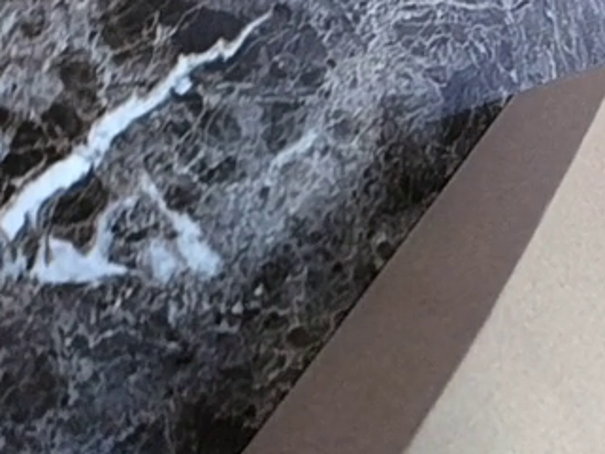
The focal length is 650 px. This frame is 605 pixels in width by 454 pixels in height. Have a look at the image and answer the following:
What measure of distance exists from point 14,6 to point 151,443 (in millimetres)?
99

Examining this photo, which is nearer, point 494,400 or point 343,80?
point 494,400

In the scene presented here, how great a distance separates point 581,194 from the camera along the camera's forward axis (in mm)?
156

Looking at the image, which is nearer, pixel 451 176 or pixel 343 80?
pixel 343 80

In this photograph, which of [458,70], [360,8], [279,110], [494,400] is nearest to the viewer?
[494,400]

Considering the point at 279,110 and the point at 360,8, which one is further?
the point at 360,8

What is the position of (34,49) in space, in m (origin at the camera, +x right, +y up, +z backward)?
(-0.058, 0.038, -0.129)

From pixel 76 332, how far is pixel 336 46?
0.11m

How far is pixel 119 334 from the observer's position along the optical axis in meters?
0.13

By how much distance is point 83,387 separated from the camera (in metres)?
0.12

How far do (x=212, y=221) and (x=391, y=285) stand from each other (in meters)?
0.05

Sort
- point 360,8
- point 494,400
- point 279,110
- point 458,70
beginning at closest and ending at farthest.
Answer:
point 494,400 < point 279,110 < point 360,8 < point 458,70

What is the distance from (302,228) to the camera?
0.17 m

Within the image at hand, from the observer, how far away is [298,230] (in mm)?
166

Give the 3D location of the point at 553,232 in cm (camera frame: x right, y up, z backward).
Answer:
(5.9, -0.1, -14.4)

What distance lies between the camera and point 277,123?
168 millimetres

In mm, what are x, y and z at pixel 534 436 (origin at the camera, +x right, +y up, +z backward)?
(48, -44, -124)

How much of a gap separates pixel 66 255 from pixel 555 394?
0.11 meters

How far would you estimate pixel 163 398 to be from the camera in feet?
0.44

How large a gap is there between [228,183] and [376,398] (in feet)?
0.21

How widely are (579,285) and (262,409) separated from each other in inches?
3.23

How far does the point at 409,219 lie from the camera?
0.631 feet

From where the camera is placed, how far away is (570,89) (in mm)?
200
